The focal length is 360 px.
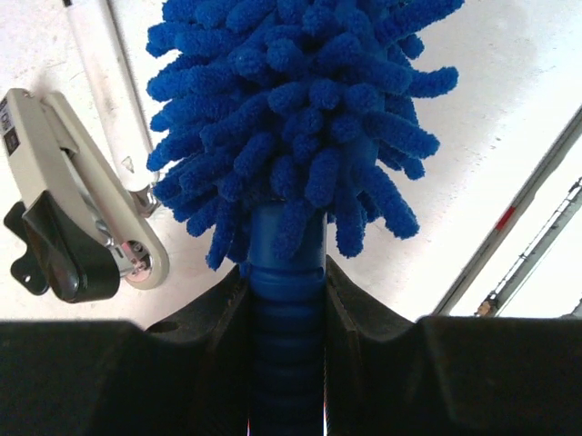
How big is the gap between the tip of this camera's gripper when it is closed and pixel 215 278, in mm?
91

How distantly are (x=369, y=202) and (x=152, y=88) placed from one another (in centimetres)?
7.7

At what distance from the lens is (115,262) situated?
0.207 meters

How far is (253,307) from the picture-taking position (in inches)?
4.42

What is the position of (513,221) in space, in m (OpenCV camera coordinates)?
(0.104, 0.002, 0.165)

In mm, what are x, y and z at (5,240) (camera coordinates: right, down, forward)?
(-233, 18, 288)

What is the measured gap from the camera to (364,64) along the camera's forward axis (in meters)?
0.098

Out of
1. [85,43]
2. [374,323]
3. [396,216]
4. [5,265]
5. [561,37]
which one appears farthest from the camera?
[5,265]

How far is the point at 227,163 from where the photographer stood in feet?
0.346

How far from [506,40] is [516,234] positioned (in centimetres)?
8.8

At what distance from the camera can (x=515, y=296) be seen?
0.555 feet

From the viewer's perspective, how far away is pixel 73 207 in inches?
7.95

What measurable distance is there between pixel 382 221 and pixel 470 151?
53 millimetres

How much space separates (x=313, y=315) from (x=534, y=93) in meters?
0.139

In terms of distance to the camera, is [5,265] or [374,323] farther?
[5,265]

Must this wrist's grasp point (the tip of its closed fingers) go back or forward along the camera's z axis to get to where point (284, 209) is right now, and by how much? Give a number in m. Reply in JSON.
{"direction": "back", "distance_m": 0.043}

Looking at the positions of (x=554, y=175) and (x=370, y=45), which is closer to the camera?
(x=370, y=45)

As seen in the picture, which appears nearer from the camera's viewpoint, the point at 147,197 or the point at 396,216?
the point at 396,216

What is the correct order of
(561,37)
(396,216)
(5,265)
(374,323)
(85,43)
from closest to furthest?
(374,323) < (396,216) < (561,37) < (85,43) < (5,265)

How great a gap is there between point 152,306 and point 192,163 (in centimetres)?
16.9

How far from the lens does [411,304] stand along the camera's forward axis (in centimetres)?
18.6

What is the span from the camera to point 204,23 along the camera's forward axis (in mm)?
108

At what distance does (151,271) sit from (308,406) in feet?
0.514

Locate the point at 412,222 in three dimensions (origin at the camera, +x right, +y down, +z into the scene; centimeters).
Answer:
(3.3, 0.1, 9.7)

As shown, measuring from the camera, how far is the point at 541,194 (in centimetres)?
16.0

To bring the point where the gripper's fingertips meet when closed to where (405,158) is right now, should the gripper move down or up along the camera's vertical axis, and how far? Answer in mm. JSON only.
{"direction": "up", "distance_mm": 38}

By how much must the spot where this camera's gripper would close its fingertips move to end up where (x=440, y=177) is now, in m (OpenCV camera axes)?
(0.074, -0.037, 0.024)
